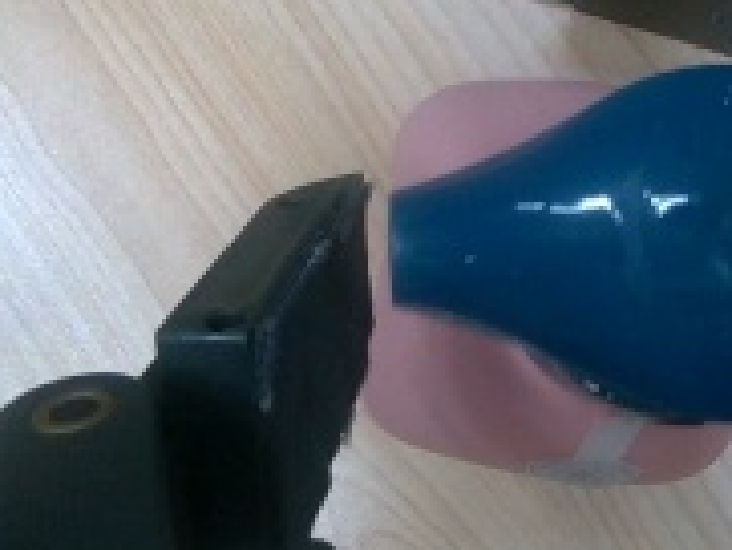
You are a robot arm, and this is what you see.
Taking depth into account, the spot at pixel (42,147) and the blue bulb at pixel (661,240) are 18.2 centimeters apart.
The blue bulb at pixel (661,240) lies at roughly 7.8 centimeters from the camera.
Compared with the spot at pixel (204,454), the spot at pixel (612,507) is farther from the lens by 14.1 centimeters.
The distance from the camera to the spot at pixel (519,547) is 21.6 centimeters.
The distance from the camera to the spot at pixel (86,244) is 22.3 centimeters.
